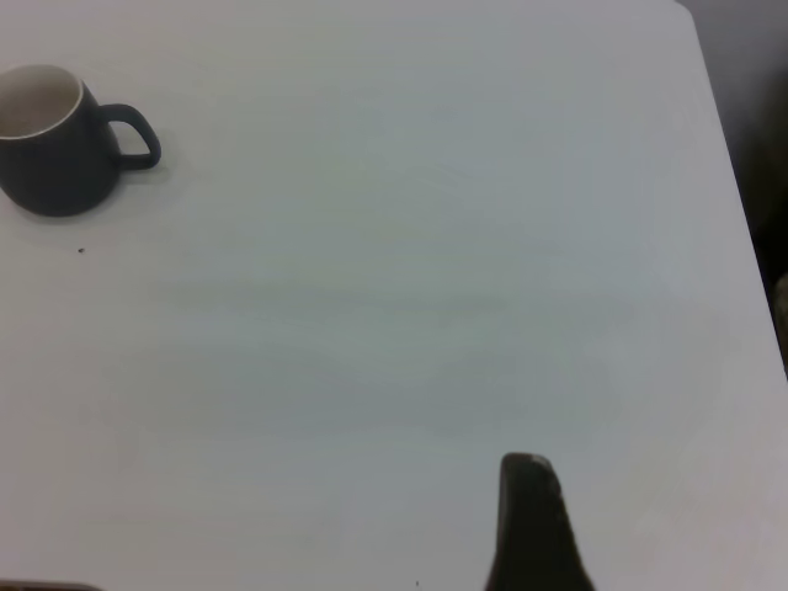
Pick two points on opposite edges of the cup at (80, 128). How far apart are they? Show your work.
Actual size ~ 10.2 cm
Edge pixels: (80, 80), (80, 212)
Size in pixels = 212 - 80 = 132 px
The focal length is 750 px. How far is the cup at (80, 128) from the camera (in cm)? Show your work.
Depth = focal length * actual size / size in pixels = 750 * 10.2 / 132 = 58.0 cm
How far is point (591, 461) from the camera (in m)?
0.487
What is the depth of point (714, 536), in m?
0.462
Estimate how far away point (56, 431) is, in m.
0.498
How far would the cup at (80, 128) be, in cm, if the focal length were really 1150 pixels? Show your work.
Depth = focal length * actual size / size in pixels = 1150 * 10.2 / 132 = 88.9 cm
